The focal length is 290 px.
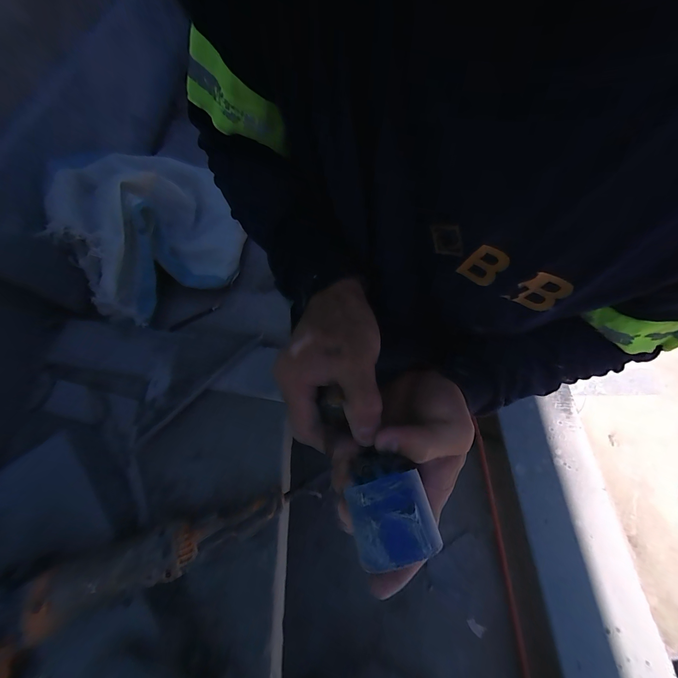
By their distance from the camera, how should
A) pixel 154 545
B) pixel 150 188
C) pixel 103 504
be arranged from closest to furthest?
pixel 154 545, pixel 103 504, pixel 150 188

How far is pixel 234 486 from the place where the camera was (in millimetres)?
457

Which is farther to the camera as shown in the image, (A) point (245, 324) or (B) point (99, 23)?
(B) point (99, 23)

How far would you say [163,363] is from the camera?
1.679ft

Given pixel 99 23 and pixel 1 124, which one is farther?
pixel 99 23

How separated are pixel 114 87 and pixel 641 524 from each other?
82.39 inches

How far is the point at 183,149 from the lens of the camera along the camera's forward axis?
2.786ft

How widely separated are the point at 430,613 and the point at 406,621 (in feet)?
0.280

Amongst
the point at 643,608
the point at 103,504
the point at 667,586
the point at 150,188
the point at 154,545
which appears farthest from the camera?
the point at 667,586

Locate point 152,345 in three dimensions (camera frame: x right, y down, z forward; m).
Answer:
(-0.348, 0.012, 0.543)

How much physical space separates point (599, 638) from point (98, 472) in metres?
1.251

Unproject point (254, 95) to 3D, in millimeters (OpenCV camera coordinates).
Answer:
(-65, -188, 225)

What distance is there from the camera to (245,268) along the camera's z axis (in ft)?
2.062

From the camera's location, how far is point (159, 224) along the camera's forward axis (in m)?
0.536

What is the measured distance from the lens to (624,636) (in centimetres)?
75.7

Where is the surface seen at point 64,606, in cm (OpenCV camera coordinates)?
(-31.5, 30.7, 33.4)

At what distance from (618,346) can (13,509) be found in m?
0.829

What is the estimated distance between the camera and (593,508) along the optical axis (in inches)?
34.24

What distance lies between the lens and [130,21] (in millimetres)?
715

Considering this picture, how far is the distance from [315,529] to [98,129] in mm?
1256

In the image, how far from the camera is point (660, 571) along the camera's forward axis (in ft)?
3.337

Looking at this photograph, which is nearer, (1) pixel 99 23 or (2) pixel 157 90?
(1) pixel 99 23

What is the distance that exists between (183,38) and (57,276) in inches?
32.36
